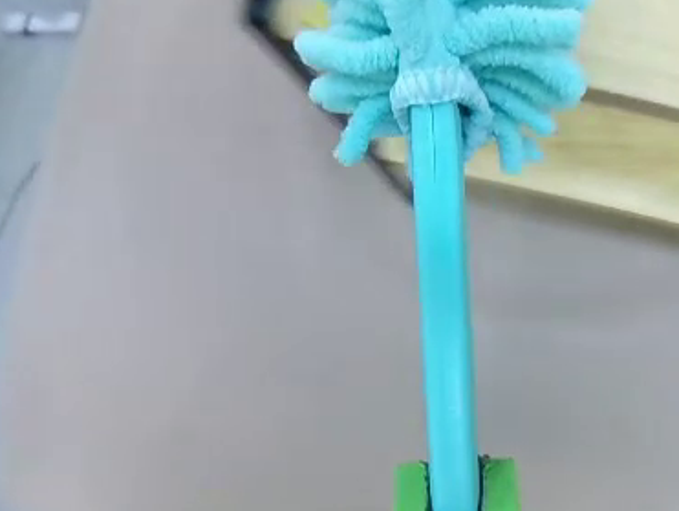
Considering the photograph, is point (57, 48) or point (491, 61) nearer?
point (491, 61)

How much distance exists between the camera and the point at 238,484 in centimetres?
56.6

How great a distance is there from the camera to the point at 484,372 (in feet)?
1.709

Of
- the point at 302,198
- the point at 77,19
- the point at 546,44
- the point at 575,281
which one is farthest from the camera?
the point at 77,19

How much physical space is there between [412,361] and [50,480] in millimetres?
402

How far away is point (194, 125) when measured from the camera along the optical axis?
24.08 inches

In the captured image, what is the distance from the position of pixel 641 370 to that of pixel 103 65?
1.941ft

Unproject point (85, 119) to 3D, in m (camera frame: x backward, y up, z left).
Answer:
(-0.648, 0.142, 0.264)

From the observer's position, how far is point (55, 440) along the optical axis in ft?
2.046

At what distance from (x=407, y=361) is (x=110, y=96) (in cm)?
39.7

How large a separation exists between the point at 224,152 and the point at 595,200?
0.354 m

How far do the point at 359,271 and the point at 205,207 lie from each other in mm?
157

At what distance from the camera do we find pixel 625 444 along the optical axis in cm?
48.5

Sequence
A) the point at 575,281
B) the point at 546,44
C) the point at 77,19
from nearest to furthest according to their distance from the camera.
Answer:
the point at 546,44 < the point at 575,281 < the point at 77,19

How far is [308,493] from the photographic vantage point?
1.801 feet

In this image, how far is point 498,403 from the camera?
1.691 ft

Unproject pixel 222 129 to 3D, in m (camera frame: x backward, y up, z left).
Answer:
(-0.604, 0.117, 0.109)

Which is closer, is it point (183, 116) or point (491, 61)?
point (491, 61)

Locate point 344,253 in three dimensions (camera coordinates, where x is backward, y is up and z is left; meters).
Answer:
(-0.562, 0.002, -0.004)

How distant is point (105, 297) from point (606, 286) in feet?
1.501

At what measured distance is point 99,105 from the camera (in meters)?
0.645

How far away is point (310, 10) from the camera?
21.8cm

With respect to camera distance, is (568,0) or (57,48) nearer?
(568,0)
